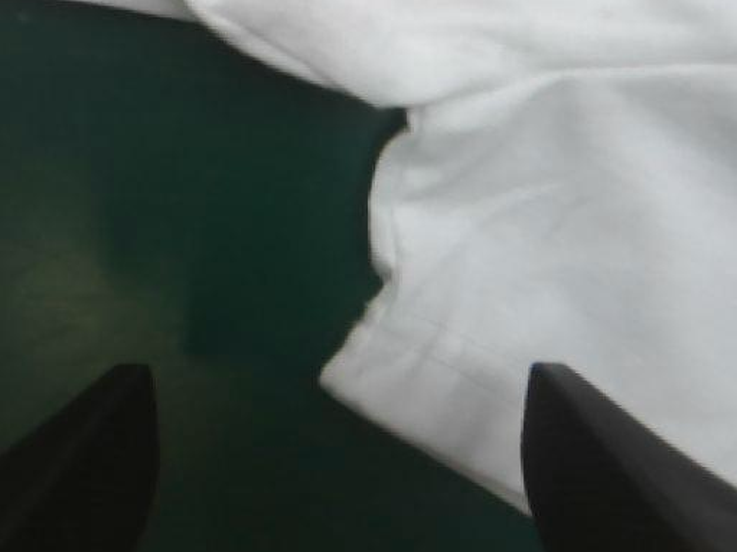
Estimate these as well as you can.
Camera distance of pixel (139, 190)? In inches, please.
5.1
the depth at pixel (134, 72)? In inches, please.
4.8
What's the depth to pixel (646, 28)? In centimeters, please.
12.4
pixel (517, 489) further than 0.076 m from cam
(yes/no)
Yes.
